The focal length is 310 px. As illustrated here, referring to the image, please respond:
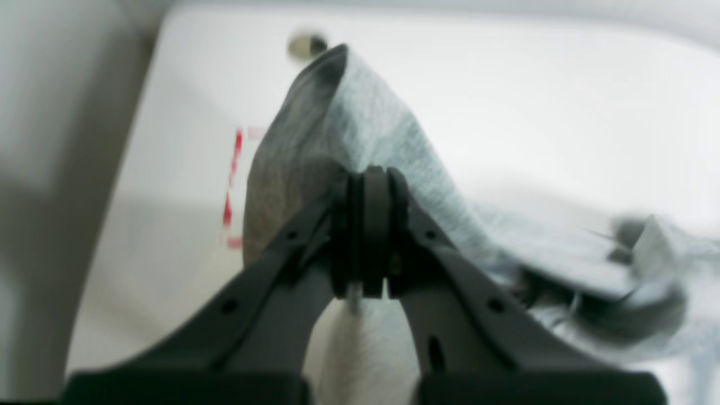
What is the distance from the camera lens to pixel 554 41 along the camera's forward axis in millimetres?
494

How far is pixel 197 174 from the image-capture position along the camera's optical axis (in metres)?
0.43

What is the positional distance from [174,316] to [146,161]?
0.24 metres

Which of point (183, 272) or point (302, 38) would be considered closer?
point (183, 272)

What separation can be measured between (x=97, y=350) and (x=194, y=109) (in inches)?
13.54

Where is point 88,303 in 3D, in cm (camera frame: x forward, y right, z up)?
(36.0, -33.2, -11.7)

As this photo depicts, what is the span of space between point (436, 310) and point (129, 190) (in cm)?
49.4

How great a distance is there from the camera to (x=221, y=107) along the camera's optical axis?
1.563 ft

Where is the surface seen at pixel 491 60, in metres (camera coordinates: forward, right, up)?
(0.485, 0.200, 0.232)

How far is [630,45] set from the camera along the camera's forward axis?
1.587ft

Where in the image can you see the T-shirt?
[360, 123]

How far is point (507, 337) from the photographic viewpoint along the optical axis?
0.181 feet

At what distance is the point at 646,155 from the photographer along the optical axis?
0.40 meters

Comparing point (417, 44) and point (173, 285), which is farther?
point (417, 44)

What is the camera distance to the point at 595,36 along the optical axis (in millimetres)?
493

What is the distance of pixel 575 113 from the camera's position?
437 mm

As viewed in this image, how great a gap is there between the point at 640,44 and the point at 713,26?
0.324 ft
